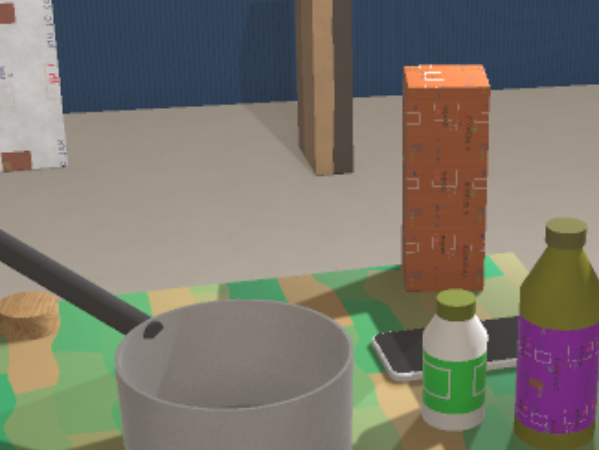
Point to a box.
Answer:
(445, 177)

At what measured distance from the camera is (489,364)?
4.085 feet

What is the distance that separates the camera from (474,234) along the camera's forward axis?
1.37 metres

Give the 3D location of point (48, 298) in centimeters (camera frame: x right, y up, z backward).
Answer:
(-21.7, -6.5, -134.5)

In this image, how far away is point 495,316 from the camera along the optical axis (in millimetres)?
1340

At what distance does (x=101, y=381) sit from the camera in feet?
4.11

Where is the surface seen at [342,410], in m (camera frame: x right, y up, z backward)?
(0.030, -0.132, -1.070)

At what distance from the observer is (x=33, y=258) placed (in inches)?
47.12

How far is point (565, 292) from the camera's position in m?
1.08

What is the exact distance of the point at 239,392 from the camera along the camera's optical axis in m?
1.20

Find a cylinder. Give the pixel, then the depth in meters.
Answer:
[28, 315], 1.316 meters

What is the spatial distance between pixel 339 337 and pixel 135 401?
16.5 centimetres

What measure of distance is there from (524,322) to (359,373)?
0.19 metres

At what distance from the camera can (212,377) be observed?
1.19 meters

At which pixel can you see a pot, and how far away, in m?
(219, 370), 1.187 m
